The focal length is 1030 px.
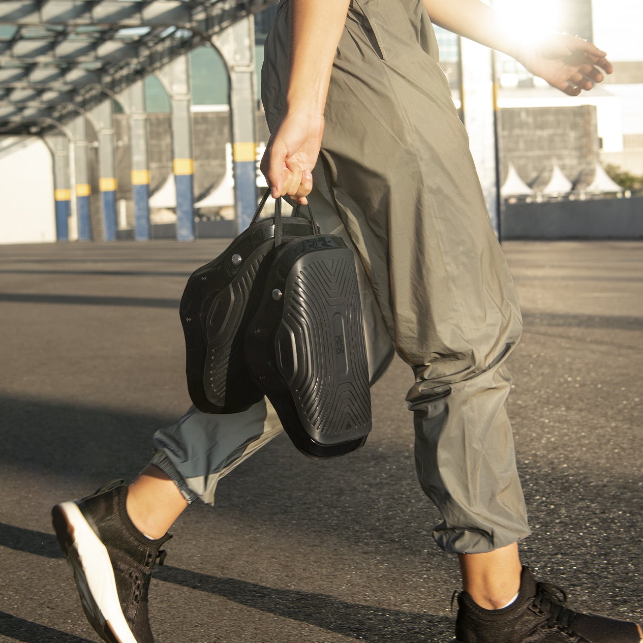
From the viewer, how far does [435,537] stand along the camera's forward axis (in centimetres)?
166

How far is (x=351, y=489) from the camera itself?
2882 mm

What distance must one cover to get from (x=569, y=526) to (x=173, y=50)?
31.1 metres

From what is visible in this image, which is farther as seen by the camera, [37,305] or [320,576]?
[37,305]

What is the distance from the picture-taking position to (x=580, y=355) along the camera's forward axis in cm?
551

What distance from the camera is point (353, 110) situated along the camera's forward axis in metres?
1.62

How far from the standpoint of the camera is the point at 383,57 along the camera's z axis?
1.63 m

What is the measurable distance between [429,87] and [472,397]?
50 cm

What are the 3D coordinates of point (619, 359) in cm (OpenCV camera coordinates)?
(153, 19, 528)

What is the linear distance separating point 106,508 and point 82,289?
10.4 metres

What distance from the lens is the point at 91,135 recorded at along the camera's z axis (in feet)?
159

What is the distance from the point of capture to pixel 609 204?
74.1 ft

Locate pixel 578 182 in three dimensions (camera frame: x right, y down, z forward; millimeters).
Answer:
(11682, -6314, 46683)

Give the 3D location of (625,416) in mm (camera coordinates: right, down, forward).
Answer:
(1129, 351, 3826)

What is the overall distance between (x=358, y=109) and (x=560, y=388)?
3120 millimetres

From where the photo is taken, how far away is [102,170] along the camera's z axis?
4250 cm

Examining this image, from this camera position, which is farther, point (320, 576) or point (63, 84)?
point (63, 84)

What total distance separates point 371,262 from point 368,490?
131 cm

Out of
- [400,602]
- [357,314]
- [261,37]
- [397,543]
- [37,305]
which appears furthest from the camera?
[261,37]

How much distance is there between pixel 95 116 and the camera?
137 ft

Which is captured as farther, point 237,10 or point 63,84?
point 63,84

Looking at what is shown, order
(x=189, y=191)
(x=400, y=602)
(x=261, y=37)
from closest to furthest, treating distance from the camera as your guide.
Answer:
(x=400, y=602) < (x=189, y=191) < (x=261, y=37)

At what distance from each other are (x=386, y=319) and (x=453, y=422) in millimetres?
210
